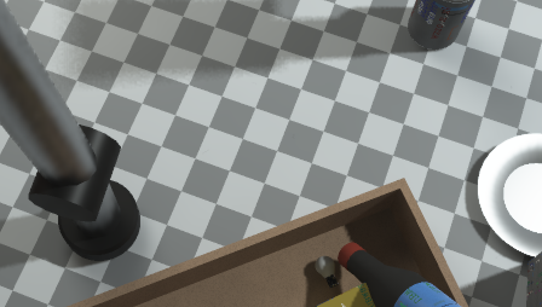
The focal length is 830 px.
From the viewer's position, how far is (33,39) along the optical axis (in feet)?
3.497

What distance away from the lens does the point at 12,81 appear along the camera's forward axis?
0.591 m

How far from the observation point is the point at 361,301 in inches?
34.67

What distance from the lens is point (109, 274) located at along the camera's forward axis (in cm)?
95.7

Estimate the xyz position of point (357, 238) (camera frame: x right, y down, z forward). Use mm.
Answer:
(101, 100, 982)

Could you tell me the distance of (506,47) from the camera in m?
1.087

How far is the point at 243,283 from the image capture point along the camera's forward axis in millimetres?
957

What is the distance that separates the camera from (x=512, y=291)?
3.180ft

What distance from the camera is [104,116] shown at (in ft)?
3.379

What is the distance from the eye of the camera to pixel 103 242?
3.068 ft
